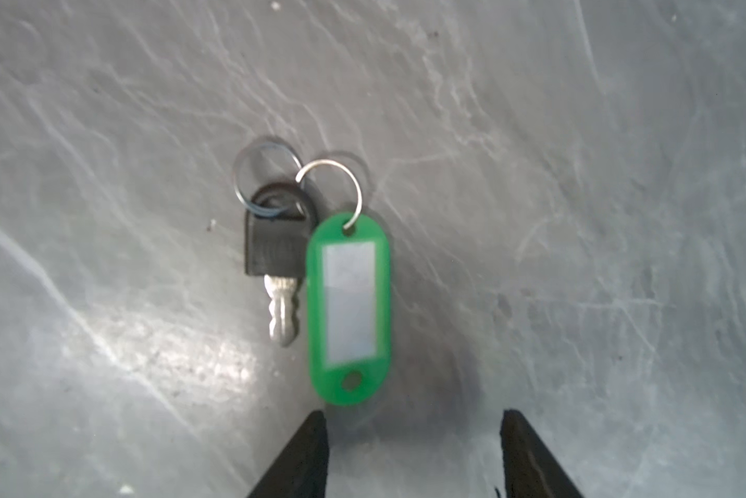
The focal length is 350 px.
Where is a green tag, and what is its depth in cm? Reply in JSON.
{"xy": [345, 260], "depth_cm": 9.3}
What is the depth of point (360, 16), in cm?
9.0
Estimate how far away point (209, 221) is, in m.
0.088
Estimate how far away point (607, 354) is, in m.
0.116
